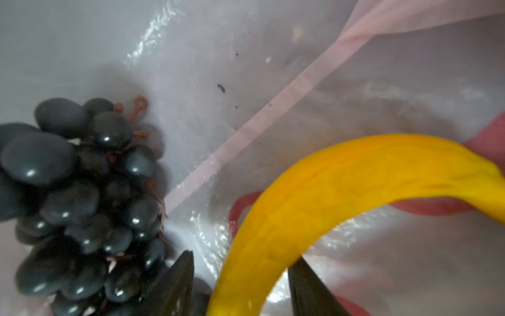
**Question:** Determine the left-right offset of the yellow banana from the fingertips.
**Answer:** 1.9 inches right

